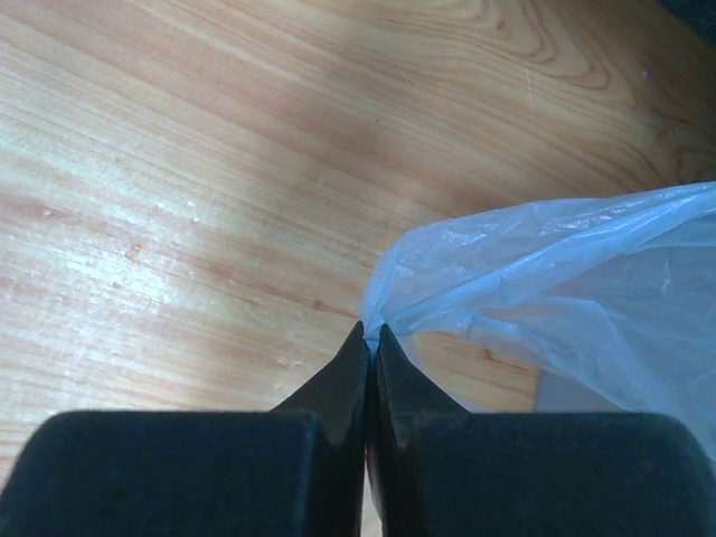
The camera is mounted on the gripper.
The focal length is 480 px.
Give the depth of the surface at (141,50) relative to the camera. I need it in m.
0.152 m
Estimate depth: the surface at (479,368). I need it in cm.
20.2 cm
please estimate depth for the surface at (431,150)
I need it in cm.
18.4 cm
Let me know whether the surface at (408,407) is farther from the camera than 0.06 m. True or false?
true
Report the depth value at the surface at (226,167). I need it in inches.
6.5 in
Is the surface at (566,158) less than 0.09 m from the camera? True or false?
false
